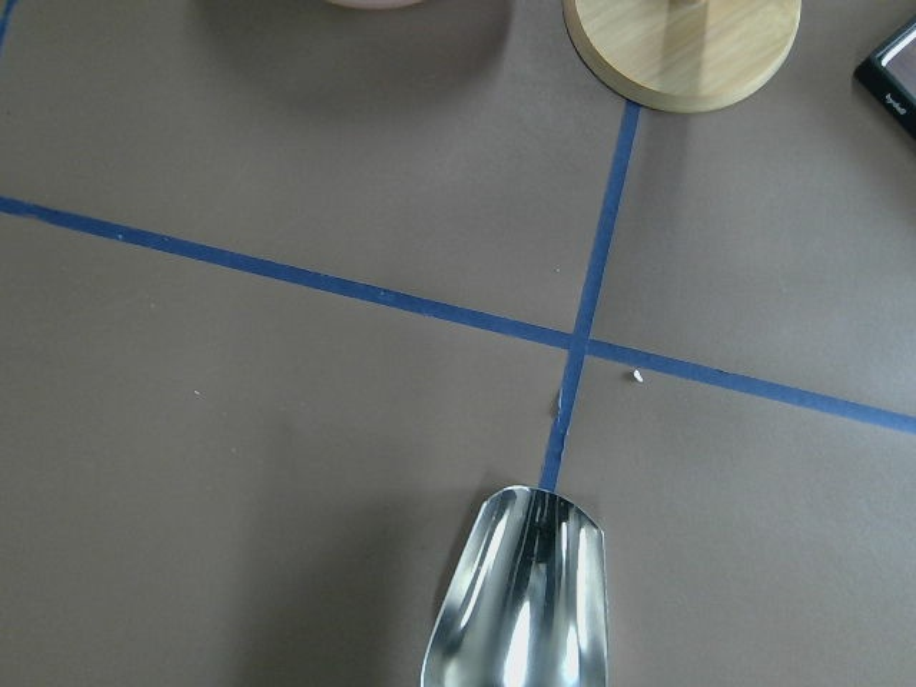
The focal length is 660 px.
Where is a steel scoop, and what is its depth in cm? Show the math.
Pixel: (523, 616)
Opposite edges: (450, 586), (604, 586)
Span in the image = 604 - 450 = 154 px
Real span ~ 8.7 cm
Distance = focal length * real span / span in the image = 660 * 8.7 / 154 = 37.3 cm
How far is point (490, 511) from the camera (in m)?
0.377
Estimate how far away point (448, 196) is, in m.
0.411
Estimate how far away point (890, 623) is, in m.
0.383
